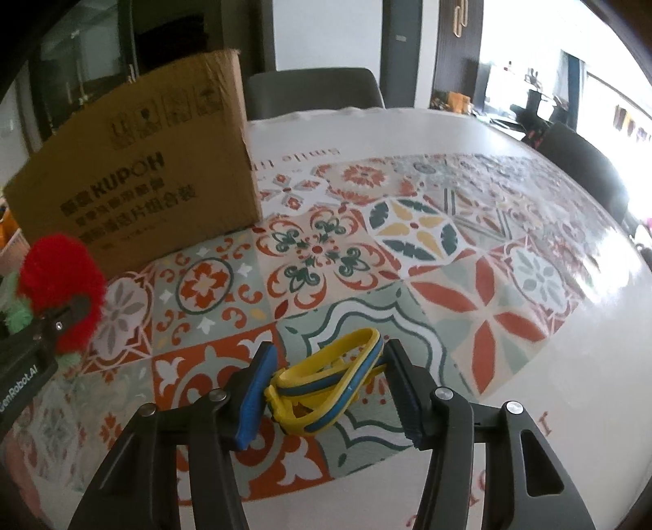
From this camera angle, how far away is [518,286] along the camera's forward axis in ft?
0.557

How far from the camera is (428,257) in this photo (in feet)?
0.619

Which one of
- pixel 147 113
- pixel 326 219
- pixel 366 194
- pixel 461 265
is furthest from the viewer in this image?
pixel 366 194

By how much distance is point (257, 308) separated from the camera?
0.528ft

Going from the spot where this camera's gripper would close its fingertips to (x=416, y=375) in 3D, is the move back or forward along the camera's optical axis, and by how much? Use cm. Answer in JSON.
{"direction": "back", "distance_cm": 4.4}

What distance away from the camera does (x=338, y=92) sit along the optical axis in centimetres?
51.7

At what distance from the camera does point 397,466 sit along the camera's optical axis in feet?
0.326

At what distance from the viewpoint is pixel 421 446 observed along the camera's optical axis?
2.43 inches

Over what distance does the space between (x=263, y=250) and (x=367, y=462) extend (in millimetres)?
165

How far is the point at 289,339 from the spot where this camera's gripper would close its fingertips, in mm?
31

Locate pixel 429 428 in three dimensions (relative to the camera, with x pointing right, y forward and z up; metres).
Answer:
(0.030, 0.063, -0.045)

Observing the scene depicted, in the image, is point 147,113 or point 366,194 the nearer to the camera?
point 147,113

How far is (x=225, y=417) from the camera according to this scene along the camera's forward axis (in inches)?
2.63

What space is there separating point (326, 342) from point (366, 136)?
35.8cm

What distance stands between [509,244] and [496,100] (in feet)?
11.239

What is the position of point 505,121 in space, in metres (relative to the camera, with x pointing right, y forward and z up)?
(2.278, 2.148, 2.063)

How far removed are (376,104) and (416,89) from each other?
2400 millimetres

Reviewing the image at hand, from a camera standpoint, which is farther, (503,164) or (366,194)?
(503,164)

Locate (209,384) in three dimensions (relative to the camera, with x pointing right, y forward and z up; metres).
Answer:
(-0.071, 0.127, -0.061)

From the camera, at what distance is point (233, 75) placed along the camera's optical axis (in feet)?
0.366

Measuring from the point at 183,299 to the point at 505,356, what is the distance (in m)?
0.233

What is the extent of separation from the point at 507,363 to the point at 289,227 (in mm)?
201

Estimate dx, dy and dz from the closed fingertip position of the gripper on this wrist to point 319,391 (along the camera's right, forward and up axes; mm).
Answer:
(-5, -36, -7)

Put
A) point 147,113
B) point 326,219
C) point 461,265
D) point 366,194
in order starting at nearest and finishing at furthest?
point 147,113 → point 461,265 → point 326,219 → point 366,194

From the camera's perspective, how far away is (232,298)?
0.543 feet

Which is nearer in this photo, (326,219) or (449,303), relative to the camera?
(449,303)

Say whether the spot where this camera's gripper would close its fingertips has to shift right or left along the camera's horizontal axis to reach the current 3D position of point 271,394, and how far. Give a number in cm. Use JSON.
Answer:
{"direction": "left", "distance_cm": 2.4}
